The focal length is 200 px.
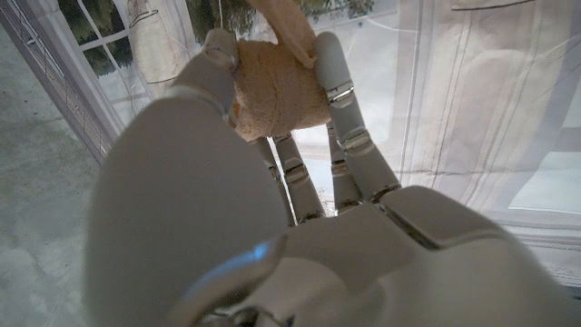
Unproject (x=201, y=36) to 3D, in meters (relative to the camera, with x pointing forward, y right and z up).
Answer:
(0.376, -0.158, 0.226)

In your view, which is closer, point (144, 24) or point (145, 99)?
point (144, 24)

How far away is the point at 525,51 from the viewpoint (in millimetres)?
229

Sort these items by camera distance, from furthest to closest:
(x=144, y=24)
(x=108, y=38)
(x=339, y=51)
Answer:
(x=108, y=38) → (x=144, y=24) → (x=339, y=51)

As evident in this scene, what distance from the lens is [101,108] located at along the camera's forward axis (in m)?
0.582

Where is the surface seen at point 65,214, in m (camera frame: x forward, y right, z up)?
(0.710, -0.774, -0.149)

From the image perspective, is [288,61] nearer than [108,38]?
Yes

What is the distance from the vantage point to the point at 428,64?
0.256m

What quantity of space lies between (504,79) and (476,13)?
81 mm

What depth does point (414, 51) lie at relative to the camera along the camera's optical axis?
0.835 ft

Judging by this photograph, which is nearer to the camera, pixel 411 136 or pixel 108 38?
pixel 411 136

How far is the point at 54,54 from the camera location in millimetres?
524

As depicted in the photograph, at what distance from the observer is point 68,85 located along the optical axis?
0.560m

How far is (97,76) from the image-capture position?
1.744 ft

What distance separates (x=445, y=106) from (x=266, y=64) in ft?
0.925

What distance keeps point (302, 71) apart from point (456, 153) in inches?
12.28

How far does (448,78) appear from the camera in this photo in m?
0.258

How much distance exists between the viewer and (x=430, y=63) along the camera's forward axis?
0.838 feet

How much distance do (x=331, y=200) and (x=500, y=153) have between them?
268mm

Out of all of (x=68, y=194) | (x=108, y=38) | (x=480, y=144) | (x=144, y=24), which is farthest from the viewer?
(x=68, y=194)

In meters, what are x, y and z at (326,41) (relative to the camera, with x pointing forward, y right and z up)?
(0.104, 0.021, 0.060)

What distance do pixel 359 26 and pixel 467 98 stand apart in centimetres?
16.5

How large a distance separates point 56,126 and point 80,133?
5.67 inches
